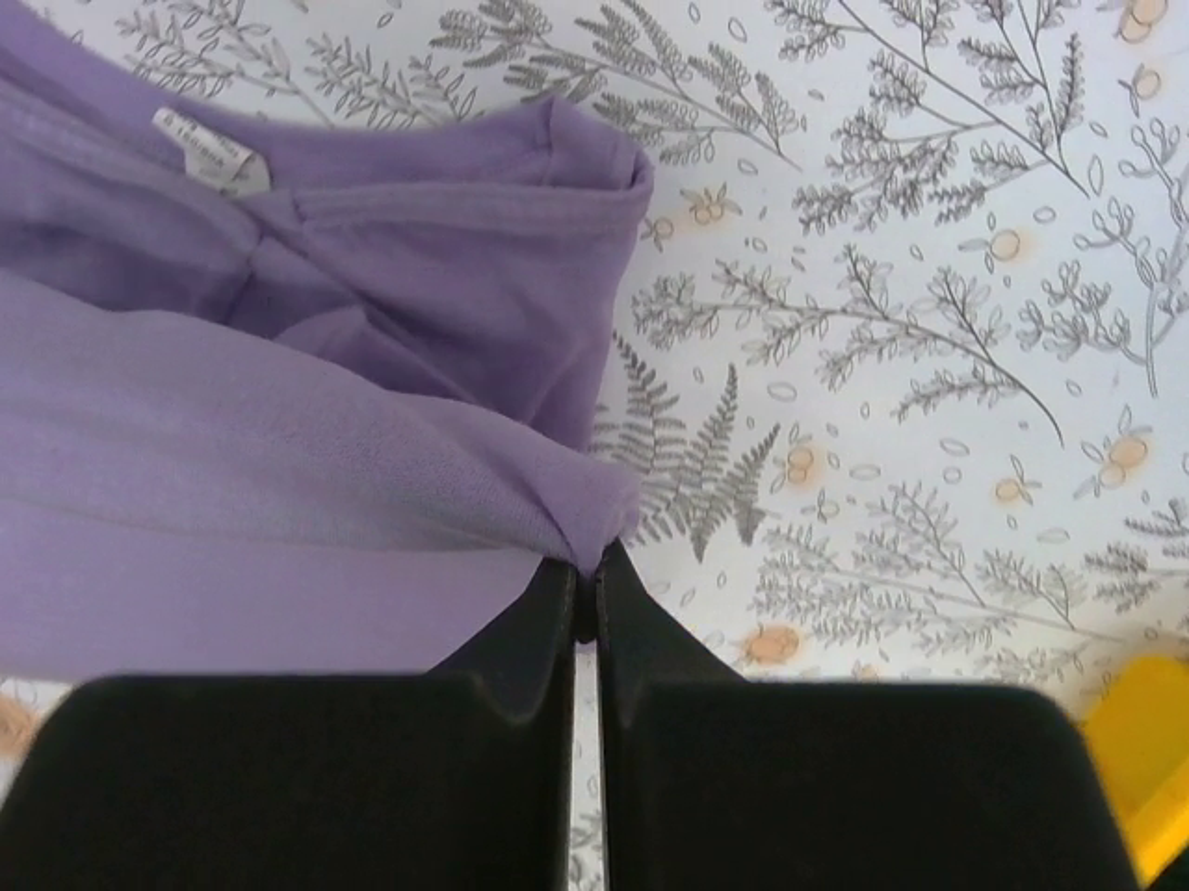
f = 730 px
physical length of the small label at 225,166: 33 millimeters
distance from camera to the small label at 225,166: 220 millimeters
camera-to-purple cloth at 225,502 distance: 169 millimeters
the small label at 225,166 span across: 15 millimeters
